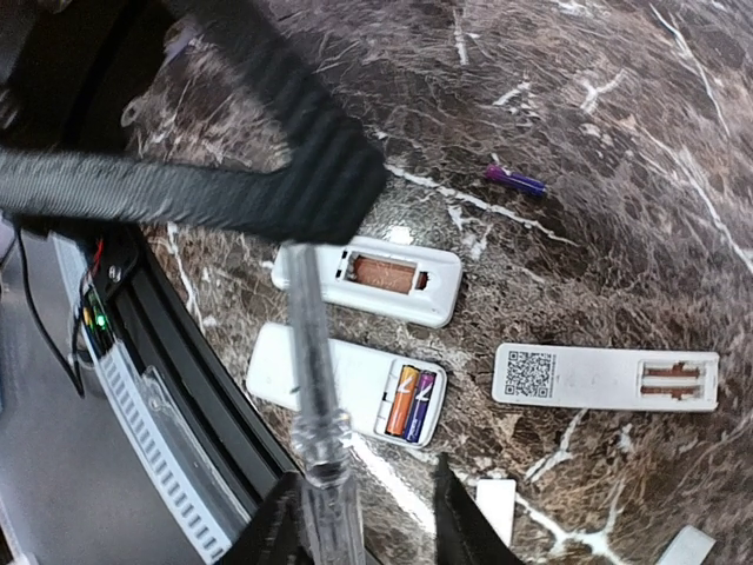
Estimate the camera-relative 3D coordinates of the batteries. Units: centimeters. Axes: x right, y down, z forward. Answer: (2.6, 7.4, 23.8)
